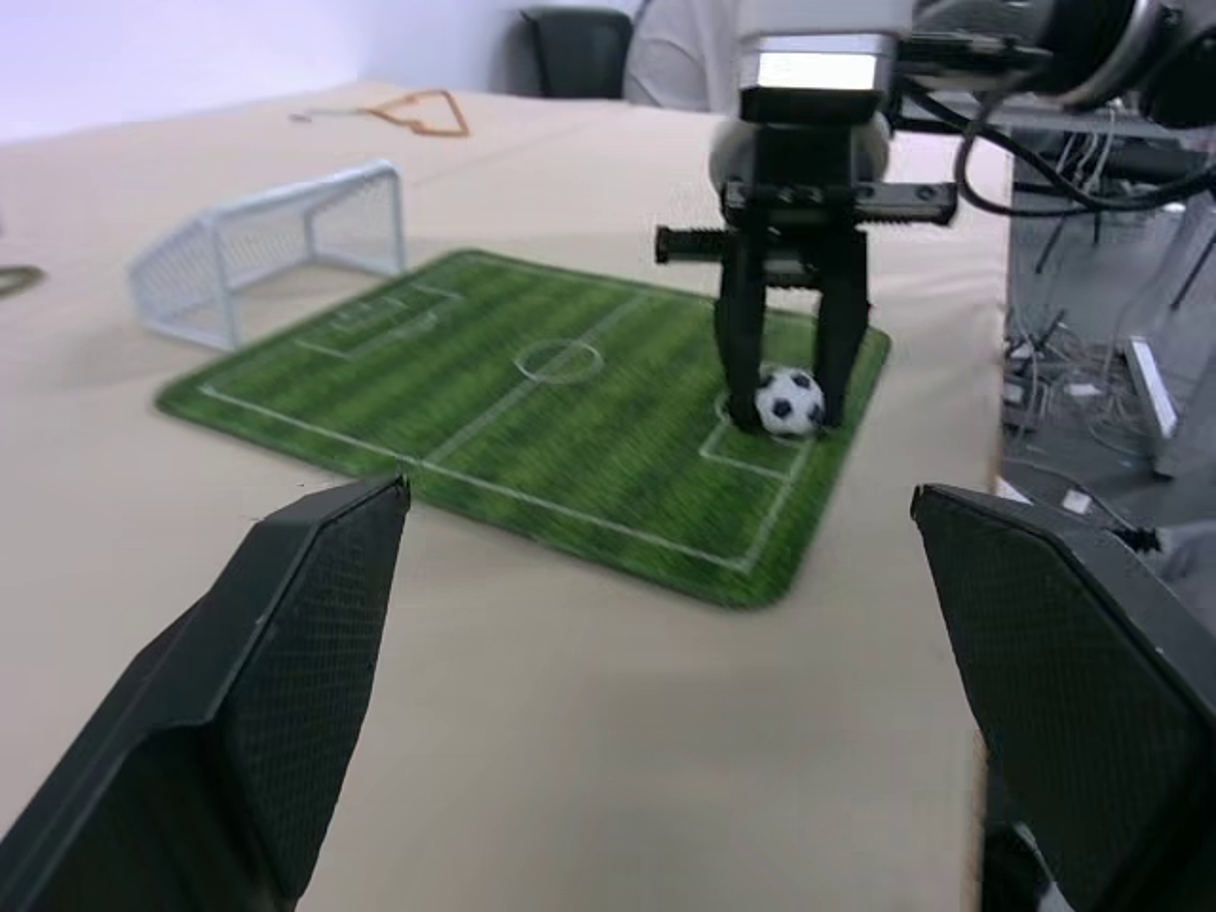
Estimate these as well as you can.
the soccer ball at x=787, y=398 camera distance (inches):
9.8
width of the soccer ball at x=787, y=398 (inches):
0.9
